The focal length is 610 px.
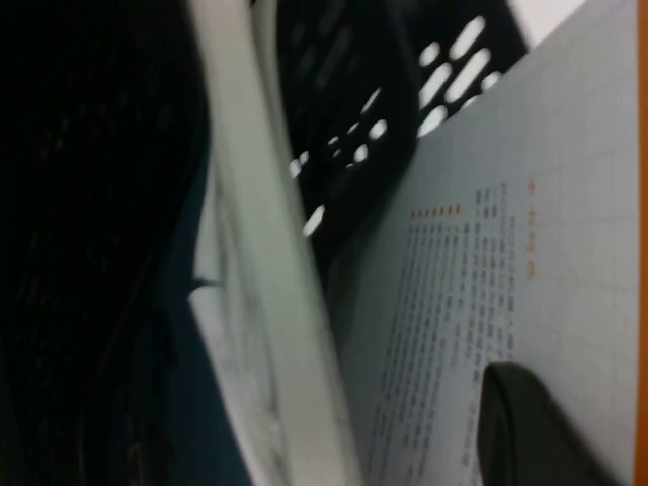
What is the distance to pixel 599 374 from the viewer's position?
0.297 ft

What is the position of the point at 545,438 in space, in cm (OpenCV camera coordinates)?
(3.0, 2.5, 8.3)

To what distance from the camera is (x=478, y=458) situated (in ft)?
0.392

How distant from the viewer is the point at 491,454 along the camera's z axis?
0.104 metres

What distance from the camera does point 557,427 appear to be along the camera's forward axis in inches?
3.37

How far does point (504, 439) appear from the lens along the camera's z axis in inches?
3.62

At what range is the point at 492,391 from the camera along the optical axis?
0.104 meters

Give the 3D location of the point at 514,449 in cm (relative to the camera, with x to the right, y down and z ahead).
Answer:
(2.6, 2.6, 8.1)

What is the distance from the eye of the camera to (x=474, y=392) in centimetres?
12.5

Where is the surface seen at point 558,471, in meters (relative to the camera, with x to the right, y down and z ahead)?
(0.029, 0.027, 0.075)

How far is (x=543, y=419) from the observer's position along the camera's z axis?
88mm

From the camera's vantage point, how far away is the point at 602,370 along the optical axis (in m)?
0.090
